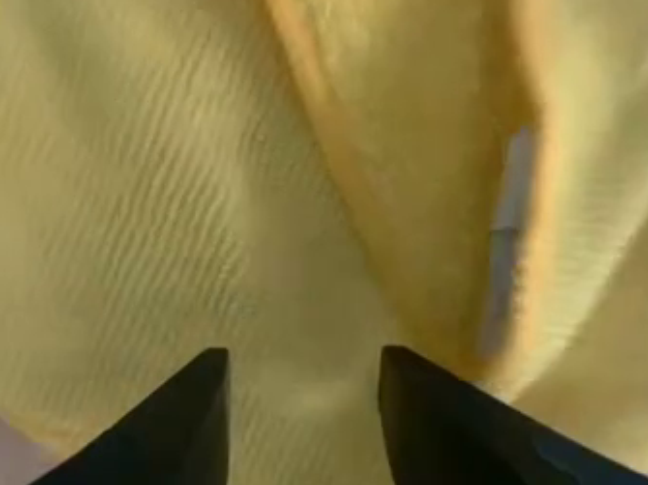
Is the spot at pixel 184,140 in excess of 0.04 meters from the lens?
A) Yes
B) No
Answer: A)
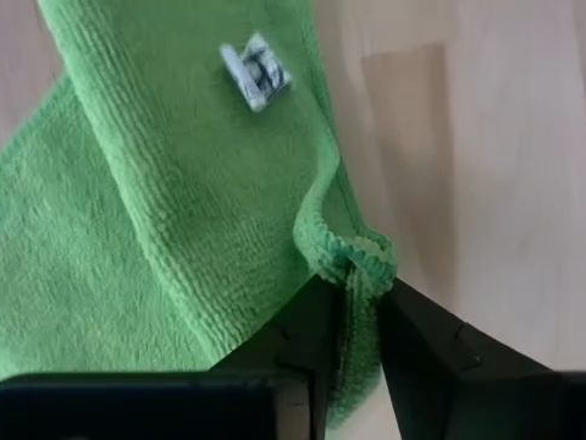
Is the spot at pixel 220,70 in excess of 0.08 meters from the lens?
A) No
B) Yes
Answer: B)
